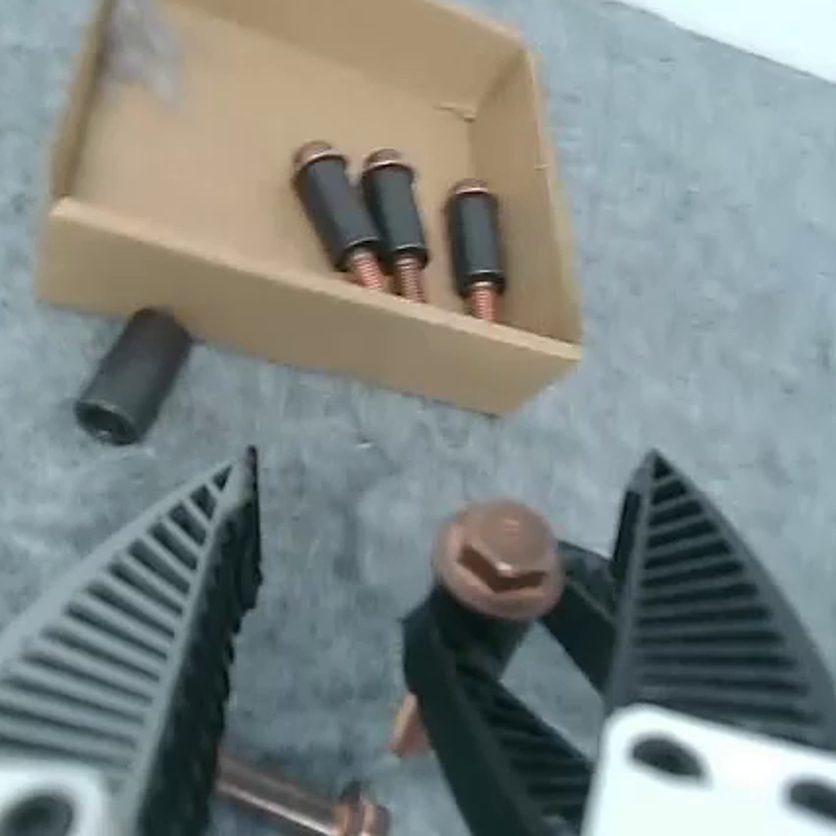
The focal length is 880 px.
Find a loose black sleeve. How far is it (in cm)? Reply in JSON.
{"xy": [132, 372], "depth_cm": 22.8}
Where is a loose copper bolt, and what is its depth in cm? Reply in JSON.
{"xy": [306, 805], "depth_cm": 19.5}
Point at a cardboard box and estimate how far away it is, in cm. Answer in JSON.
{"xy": [286, 312], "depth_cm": 24.5}
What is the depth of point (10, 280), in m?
0.243
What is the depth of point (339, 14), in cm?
33.1
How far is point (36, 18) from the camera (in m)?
0.303
